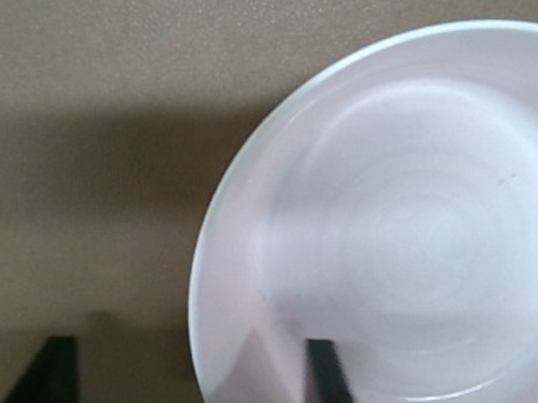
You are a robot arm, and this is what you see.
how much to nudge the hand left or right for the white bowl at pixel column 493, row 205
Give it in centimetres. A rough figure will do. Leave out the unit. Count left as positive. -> -8
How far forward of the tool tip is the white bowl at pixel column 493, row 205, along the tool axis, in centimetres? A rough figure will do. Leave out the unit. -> 1
